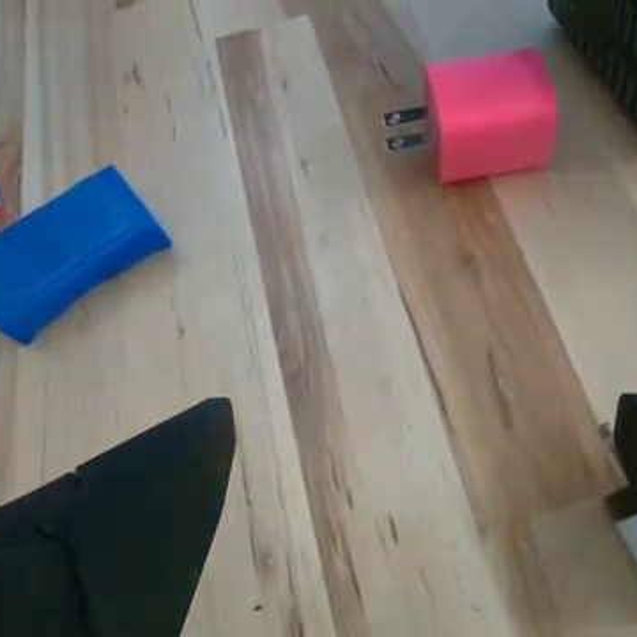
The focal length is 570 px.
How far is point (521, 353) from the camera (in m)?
0.18
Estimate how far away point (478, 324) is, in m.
0.19
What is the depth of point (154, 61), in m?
0.26
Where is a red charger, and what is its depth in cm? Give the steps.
Position in the image: (491, 112)
Opposite edges: (462, 59), (480, 175)
Span in the image = √((480 − 462)² + (175 − 59)²) = 117 px
True span ≈ 3.8 cm
Depth = focal length × true span ÷ span in the image = 570 × 3.8 ÷ 117 = 18.5 cm
